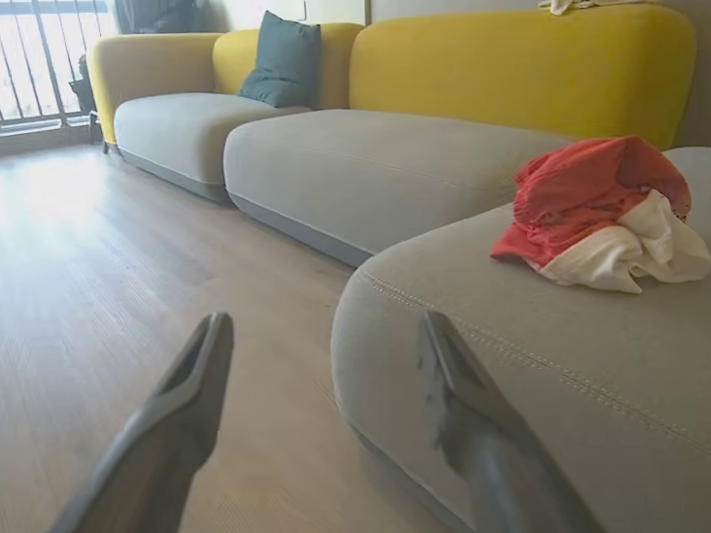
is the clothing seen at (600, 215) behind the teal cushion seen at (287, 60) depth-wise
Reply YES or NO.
NO

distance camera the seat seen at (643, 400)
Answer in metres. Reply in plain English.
Roughly 0.38 m from the viewpoint.

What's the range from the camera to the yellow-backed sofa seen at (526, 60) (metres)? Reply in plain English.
Somewhere near 1.36 m.

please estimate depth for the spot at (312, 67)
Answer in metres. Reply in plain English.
That's 1.90 m.

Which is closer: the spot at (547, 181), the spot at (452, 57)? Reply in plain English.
Closer: the spot at (547, 181)

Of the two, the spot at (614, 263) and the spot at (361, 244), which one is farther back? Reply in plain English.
My answer is the spot at (361, 244).

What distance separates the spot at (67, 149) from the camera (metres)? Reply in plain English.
Maybe 3.00 m.

